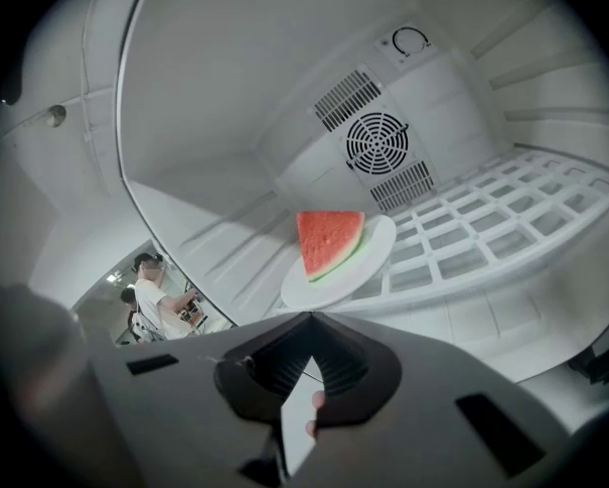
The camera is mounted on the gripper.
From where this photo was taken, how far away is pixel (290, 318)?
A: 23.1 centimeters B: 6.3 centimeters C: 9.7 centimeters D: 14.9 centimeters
C
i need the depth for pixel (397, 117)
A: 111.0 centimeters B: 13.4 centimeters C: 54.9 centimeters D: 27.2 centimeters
B
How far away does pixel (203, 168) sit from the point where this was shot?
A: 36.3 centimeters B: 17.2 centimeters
B
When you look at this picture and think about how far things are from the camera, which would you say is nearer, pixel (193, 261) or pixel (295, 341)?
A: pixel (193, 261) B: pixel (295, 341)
B
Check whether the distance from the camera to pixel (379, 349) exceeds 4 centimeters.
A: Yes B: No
A
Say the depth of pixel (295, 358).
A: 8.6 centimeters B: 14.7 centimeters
A
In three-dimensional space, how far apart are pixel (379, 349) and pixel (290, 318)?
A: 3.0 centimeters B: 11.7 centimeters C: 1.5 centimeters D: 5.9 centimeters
D
